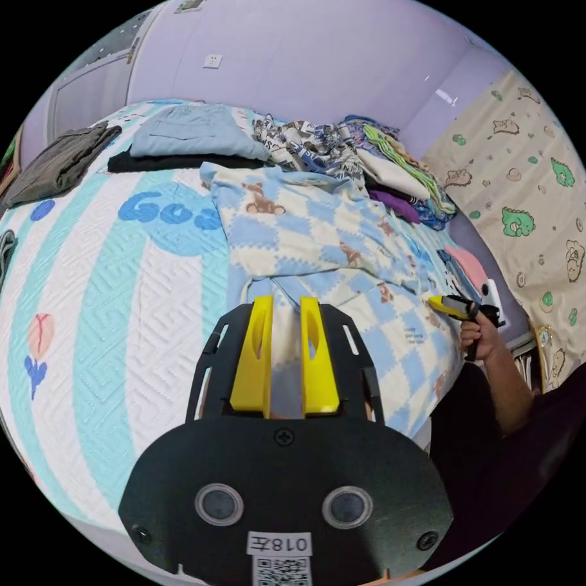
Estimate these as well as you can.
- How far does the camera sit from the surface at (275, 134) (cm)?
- Its depth is about 42.7 centimetres.
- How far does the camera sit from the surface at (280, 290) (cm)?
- Its depth is about 25.6 centimetres.
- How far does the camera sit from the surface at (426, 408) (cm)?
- Its depth is about 27.5 centimetres.
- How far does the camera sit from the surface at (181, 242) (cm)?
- Its depth is about 23.9 centimetres.
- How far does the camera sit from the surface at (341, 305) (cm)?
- Its depth is about 28.3 centimetres.
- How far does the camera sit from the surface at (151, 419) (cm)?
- Its depth is about 11.5 centimetres.
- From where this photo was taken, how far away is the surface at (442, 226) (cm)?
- I'd say 101.3 centimetres.
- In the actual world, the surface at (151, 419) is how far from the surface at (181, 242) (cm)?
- The distance is about 23.7 centimetres.
